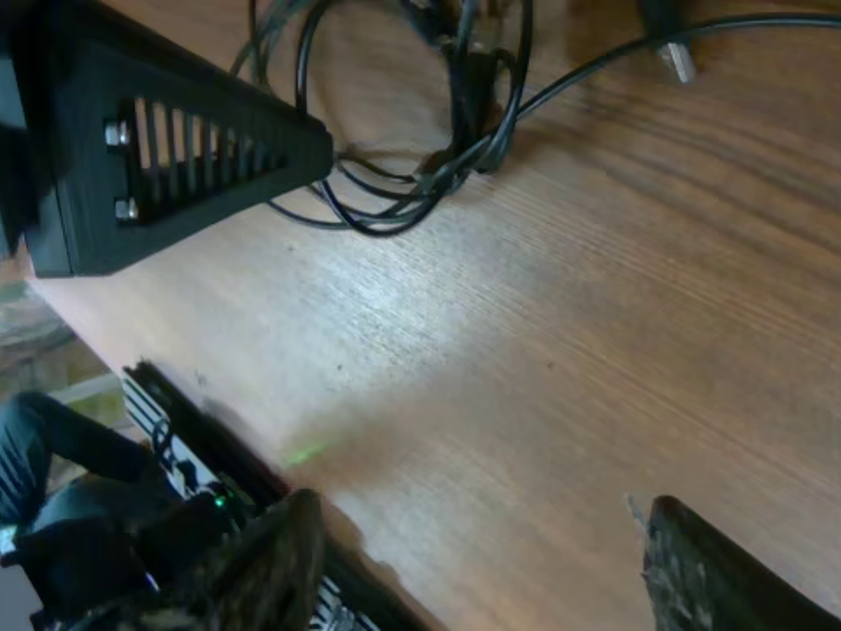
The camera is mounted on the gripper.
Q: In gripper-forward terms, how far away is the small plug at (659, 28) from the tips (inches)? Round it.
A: Measured along the approach axis, the fingertips are short of the small plug at (659, 28) by 5in.
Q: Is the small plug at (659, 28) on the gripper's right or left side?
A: With respect to the fingers, the small plug at (659, 28) is located on the right.
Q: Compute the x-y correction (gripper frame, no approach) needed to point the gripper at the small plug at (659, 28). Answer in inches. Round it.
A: In the gripper frame, pointing the fingers straight at the small plug at (659, 28) calls for a shift of 2in right and 3in up.
